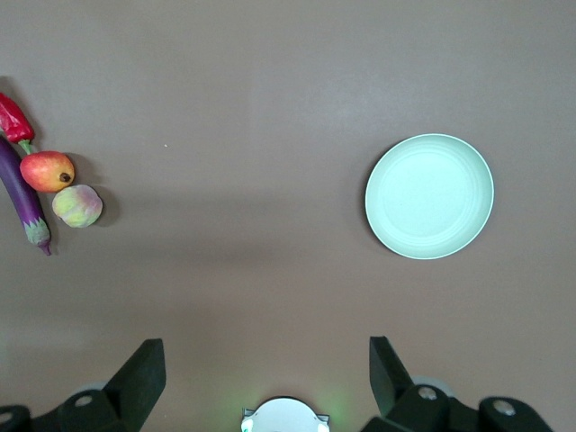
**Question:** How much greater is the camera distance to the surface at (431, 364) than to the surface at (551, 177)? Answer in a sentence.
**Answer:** The gap is 9.2 cm.

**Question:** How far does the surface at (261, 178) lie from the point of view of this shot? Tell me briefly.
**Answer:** 64.1 cm, roughly.

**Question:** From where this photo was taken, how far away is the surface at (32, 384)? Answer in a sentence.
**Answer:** Its depth is about 76.9 cm.

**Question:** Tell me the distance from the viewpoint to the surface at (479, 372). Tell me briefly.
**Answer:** Looks like 70.2 cm.

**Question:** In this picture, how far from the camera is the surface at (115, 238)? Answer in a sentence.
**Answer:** The camera is 68.4 cm from the surface at (115, 238).

